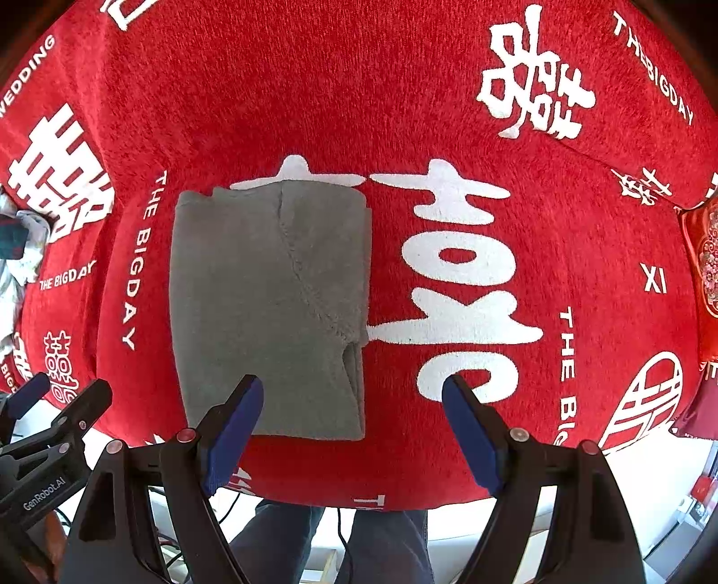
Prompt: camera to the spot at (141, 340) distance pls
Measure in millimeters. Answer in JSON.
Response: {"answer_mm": 309}

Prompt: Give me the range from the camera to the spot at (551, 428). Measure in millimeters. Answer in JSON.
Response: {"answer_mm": 267}

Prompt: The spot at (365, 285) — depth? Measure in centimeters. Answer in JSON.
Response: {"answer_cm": 26.2}

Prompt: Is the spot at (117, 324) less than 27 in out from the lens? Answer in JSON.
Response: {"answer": true}

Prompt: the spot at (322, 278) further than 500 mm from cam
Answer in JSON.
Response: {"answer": false}

